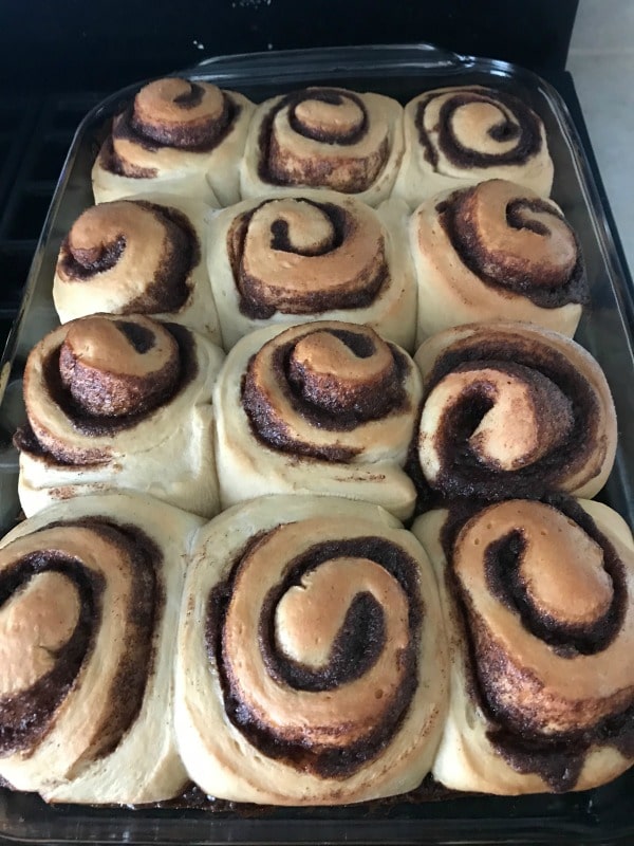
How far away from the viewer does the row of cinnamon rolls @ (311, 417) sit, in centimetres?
Looking through the camera, the row of cinnamon rolls @ (311, 417) is about 36.5 cm away.
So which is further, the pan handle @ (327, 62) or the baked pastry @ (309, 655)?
Of the pair the pan handle @ (327, 62) and the baked pastry @ (309, 655), the one farther out is the pan handle.
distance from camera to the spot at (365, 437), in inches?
The depth of the spot at (365, 437) is 14.4 in.
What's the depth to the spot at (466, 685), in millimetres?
Along the camera's viewing axis, the spot at (466, 685) is 340 mm out.
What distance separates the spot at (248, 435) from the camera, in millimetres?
The camera is separated from the spot at (248, 435) by 369 mm.
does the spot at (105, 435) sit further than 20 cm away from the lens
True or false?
true
